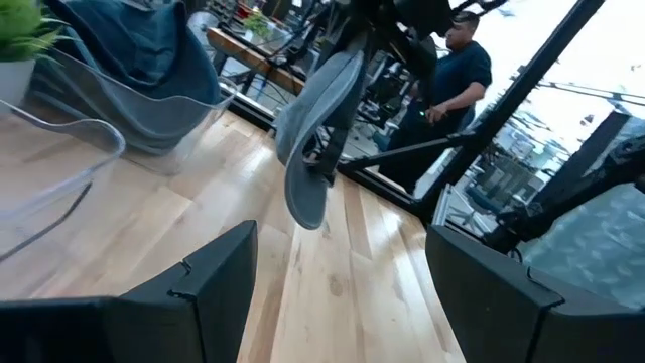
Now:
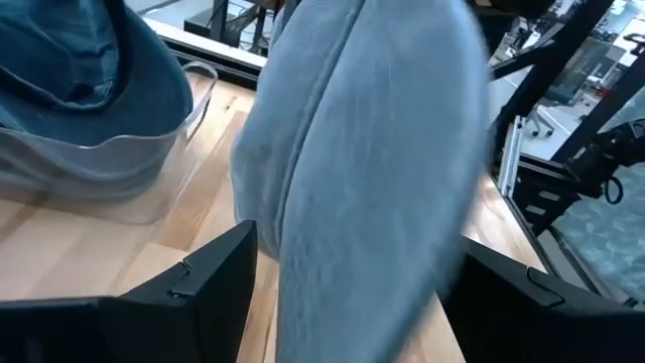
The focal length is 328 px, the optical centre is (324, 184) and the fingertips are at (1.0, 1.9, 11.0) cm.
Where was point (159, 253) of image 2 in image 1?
[171, 194]
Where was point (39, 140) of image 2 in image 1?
[111, 82]
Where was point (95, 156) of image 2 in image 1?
[146, 110]
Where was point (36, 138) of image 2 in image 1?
[109, 80]
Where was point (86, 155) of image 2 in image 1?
[140, 107]
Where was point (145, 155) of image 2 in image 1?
[180, 123]
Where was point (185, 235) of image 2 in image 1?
[190, 191]
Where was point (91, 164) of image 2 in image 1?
[139, 116]
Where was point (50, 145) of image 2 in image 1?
[118, 89]
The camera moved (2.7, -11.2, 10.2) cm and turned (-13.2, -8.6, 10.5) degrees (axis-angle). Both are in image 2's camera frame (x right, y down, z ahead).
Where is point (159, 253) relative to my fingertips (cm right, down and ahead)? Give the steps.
Match in image 1: (171, 194)
Lens distortion: small
Corrected for the turn = (171, 194) rotated by (13.2, 8.6, -10.5) degrees = (223, 142)
Shift in y = 142 - 253 = -111 px
Pixels from centre = 142 - 184 = -42 px
Depth = (focal length * move down - pixels from centre * move ahead) / shift = (328 * (-11.2) - (-42) * 10.2) / (-111) = (-3673.6 - (-428.4)) / (-111) = -3245.2 / (-111) = 29.2 cm
Right of the camera ≈ -14.9 cm
Down from the camera ≈ 6.2 cm
Offset = (right, down, depth) - fingertips = (-14.9, 6.2, 29.2) - (1.0, 1.9, 11.0) = (-15.9, 4.3, 18.2) cm
Between the fingers? no
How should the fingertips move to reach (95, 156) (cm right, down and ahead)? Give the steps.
Match in image 1: (146, 110)
Lens distortion: small
Corrected for the turn = (146, 110) rotated by (13.2, 8.6, -10.5) degrees = (179, 64)
Shift in y = 64 - 156 = -92 px
Pixels from centre = 64 - 184 = -120 px
Depth = (focal length * move down - pixels from centre * move ahead) / shift = (328 * (-11.2) - (-120) * 10.2) / (-92) = (-3673.6 - (-1224)) / (-92) = -2449.6 / (-92) = 26.6 cm
Right of the camera ≈ -18.9 cm
Down from the camera ≈ -2.3 cm
Offset = (right, down, depth) - fingertips = (-18.9, -2.3, 26.6) - (1.0, 1.9, 11.0) = (-19.9, -4.2, 15.6) cm
Between the fingers? no
